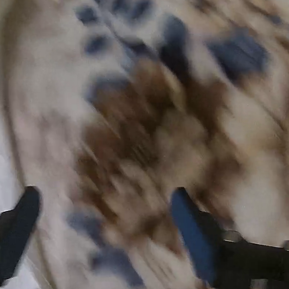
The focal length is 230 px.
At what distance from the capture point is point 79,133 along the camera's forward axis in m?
0.190

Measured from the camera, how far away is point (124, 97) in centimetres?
17.7

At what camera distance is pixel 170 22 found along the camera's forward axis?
15.8 centimetres

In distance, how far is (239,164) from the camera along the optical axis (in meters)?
0.164

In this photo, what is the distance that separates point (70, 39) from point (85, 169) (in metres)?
0.116

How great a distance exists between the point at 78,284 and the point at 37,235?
73 millimetres

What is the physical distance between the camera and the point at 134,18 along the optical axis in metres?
0.163

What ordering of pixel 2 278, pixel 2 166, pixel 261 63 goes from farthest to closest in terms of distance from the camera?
pixel 2 166 > pixel 261 63 > pixel 2 278

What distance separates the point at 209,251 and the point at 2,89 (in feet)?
0.752

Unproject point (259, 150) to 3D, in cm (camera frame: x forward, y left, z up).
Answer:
(15.9, -8.8, -0.6)

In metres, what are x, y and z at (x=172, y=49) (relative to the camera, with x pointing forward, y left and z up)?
(0.162, -0.023, 0.071)

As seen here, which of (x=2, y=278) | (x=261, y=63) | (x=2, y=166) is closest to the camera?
(x=2, y=278)

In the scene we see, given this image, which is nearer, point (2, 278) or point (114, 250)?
point (2, 278)

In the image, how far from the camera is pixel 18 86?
196 mm

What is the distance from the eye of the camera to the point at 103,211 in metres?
0.196

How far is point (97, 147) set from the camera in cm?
18.8

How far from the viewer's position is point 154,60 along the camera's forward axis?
6.57 inches

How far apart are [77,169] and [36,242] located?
0.107m

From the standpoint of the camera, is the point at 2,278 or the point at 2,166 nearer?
the point at 2,278

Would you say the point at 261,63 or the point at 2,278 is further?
the point at 261,63

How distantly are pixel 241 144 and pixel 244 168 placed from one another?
1.9cm

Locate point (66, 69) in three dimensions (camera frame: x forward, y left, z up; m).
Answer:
(0.183, 0.066, 0.065)

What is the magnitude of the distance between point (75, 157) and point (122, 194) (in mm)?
52
